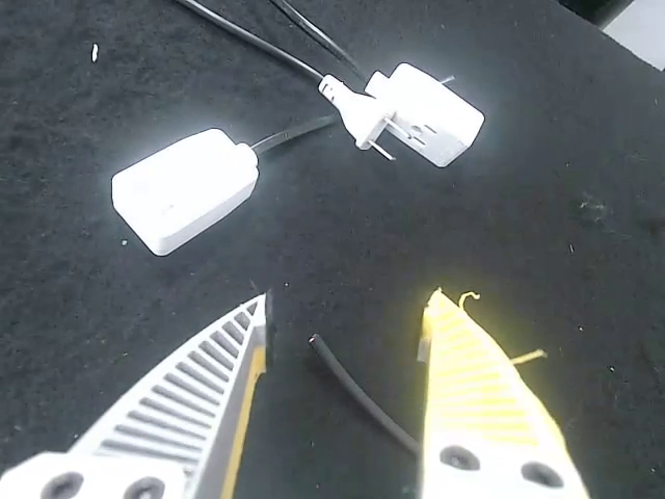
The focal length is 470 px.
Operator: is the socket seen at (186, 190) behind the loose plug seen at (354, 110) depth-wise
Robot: nope
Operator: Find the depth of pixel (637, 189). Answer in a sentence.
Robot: The camera sees pixel (637, 189) at a depth of 284 mm.
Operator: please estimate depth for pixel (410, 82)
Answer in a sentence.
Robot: From the viewpoint of this photo, pixel (410, 82) is 217 mm away.
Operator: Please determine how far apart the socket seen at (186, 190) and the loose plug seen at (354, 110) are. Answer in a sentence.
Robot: The segment joining the socket seen at (186, 190) and the loose plug seen at (354, 110) has a length of 90 mm.
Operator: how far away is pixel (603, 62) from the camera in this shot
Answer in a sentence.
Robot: In this image, the depth of pixel (603, 62) is roughly 332 mm.
